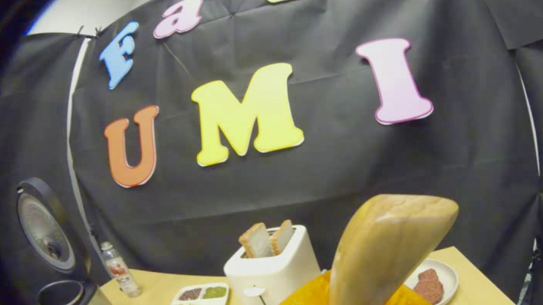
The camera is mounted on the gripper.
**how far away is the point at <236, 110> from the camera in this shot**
Approximately 0.763 m

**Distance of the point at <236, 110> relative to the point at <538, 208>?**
Approximately 1.067 m

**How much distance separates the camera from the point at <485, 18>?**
Approximately 0.492 m

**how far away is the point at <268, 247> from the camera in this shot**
Approximately 0.464 m

